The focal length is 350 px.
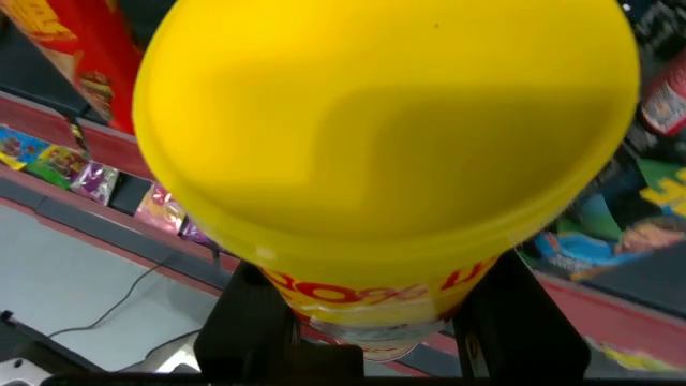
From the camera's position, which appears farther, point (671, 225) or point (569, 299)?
point (569, 299)

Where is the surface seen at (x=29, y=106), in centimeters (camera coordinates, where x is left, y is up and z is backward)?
(31.4, 8.9, -35.2)

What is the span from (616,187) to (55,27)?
336 millimetres

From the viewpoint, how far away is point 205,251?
28.72 inches

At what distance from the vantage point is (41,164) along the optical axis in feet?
2.578

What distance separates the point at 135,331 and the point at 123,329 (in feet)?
0.136

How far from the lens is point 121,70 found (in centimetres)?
26.0

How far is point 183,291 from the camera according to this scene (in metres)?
1.168

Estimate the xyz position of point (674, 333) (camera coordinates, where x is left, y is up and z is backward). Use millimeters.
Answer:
(-238, -99, -249)

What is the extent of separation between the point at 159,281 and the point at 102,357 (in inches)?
11.18

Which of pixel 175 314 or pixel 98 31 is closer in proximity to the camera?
pixel 98 31

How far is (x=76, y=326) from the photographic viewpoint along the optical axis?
1.153 metres

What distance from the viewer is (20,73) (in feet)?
1.227

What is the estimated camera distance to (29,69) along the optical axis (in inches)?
14.84

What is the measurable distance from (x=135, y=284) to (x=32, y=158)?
55.7cm

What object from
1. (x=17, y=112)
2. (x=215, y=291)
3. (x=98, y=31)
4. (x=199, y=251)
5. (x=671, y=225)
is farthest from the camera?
(x=215, y=291)

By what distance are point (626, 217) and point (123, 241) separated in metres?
1.306

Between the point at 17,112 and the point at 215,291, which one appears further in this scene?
the point at 215,291

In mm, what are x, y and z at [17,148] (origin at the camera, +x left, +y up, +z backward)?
(739, 105, -799)

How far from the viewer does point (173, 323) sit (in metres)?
1.140

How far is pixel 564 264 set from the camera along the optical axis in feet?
0.769

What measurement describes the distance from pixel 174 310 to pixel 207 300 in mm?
114

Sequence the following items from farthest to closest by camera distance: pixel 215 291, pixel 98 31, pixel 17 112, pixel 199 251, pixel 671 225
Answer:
pixel 215 291, pixel 199 251, pixel 17 112, pixel 98 31, pixel 671 225
